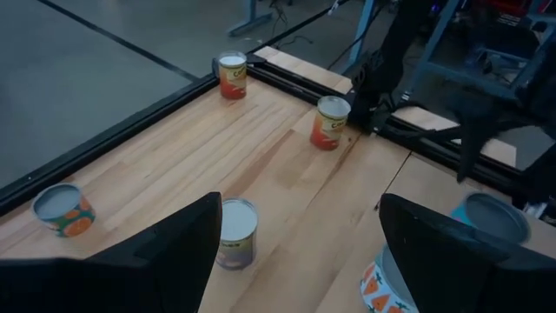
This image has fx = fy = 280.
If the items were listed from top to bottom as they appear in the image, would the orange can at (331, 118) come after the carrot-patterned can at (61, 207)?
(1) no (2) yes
1
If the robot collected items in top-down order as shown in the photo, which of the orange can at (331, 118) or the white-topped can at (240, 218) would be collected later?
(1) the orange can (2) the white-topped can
2
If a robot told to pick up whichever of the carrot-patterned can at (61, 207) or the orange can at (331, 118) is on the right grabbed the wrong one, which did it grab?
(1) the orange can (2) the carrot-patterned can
2
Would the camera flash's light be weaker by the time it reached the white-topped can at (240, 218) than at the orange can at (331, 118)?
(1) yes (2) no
2
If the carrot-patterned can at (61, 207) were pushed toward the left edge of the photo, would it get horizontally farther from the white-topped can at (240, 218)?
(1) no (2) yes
2
